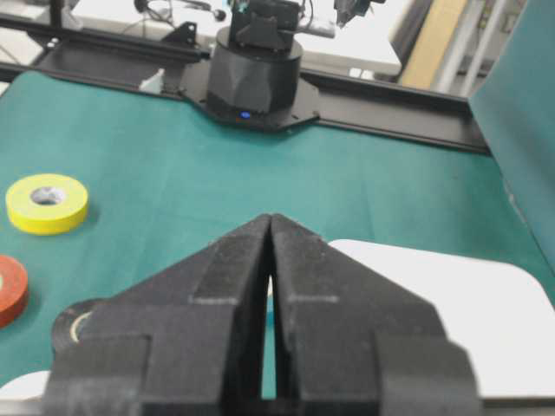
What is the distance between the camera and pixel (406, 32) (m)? 2.835
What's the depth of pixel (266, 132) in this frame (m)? 0.740
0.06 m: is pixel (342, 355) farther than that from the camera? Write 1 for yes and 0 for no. 1
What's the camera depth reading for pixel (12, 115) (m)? 0.661
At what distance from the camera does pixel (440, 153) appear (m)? 0.805
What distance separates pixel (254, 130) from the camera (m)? 0.743
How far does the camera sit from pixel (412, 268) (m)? 0.538
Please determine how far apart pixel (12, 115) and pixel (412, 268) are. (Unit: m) 0.486
